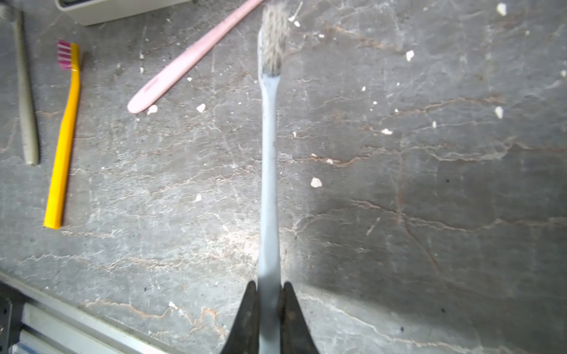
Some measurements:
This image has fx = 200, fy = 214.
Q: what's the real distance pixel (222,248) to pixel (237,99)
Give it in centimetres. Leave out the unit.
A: 11.3
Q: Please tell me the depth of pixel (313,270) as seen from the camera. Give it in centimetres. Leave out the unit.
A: 14.2
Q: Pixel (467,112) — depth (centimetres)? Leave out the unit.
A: 12.0
